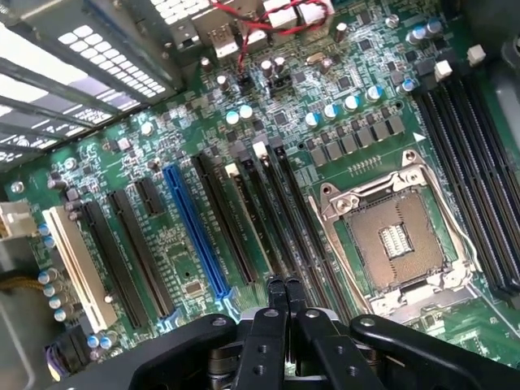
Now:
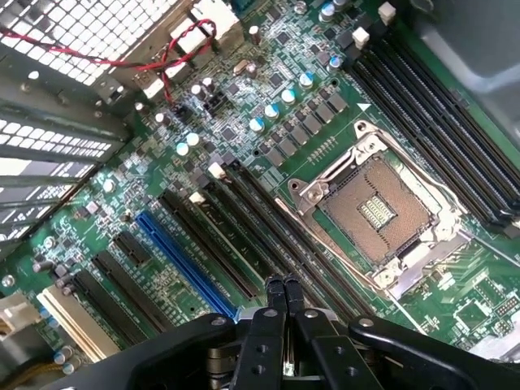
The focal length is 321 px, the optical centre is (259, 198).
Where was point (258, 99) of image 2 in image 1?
[321, 95]
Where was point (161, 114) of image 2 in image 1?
[223, 77]
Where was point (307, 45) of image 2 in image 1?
[385, 60]
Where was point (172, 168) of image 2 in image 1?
[215, 133]
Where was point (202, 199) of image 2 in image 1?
[237, 172]
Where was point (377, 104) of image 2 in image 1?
[432, 139]
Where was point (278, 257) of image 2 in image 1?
[288, 252]
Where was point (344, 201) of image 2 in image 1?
[368, 220]
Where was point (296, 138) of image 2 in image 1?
[345, 145]
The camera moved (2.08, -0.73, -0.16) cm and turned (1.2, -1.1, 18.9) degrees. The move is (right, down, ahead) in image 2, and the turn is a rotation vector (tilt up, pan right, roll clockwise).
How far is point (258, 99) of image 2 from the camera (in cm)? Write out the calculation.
In image 1: (321, 95)
Lens distortion: small
Without the rotation = (321, 95) rotated by (-1.2, 1.1, -18.9) degrees = (291, 87)
Parallax in x = 291 − 258 = 33 px
Pixels from centre = 291 − 259 = 32 px
Depth = (focal length × move right − pixels from centre × move ahead) ÷ parallax = (321 × 2.08 − 32 × (-0.16)) ÷ 33 = (667.68 − (-5.12)) ÷ 33 = 672.8 ÷ 33 = 20.4 cm
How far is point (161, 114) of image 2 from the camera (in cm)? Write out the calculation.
In image 1: (223, 77)
Lens distortion: small
Without the rotation = (223, 77) rotated by (-1.2, 1.1, -18.9) degrees = (194, 102)
Parallax in x = 194 − 161 = 33 px
Pixels from centre = 194 − 259 = -65 px
Depth = (focal length × move right − pixels from centre × move ahead) ÷ parallax = (321 × 2.08 − (-65) × (-0.16)) ÷ 33 = (667.68 − 10.4) ÷ 33 = 657.28 ÷ 33 = 19.9 cm
